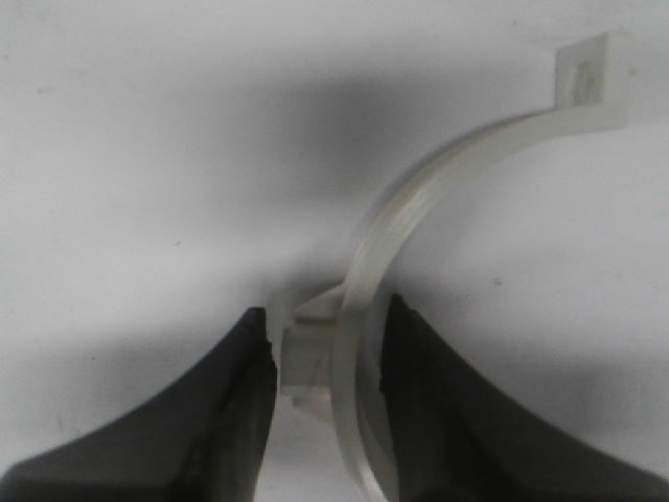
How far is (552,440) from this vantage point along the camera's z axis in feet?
0.232

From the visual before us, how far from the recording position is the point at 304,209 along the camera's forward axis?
0.127 meters

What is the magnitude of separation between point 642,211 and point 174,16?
0.125 meters

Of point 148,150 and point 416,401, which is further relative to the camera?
point 148,150

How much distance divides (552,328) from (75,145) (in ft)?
0.417

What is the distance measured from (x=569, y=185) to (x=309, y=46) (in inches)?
2.87

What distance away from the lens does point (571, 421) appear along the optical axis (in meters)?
0.137

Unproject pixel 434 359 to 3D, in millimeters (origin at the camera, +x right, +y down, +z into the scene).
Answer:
(18, 25, 96)

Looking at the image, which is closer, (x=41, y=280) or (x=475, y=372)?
(x=475, y=372)

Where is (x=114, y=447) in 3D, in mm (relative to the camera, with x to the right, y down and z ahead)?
(-28, 28, 66)

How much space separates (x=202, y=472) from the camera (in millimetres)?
66

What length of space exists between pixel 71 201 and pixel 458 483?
0.104 meters

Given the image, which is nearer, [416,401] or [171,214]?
[416,401]

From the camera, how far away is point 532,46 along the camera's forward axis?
4.91 inches

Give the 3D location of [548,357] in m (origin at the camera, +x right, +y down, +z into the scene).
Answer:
(0.056, 0.034, 0.135)

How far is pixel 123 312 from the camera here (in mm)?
128

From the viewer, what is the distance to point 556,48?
0.410ft

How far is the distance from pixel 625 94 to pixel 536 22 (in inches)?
1.12

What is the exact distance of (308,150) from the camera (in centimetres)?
12.6

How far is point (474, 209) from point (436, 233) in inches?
0.44

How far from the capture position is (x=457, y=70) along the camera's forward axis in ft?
0.409
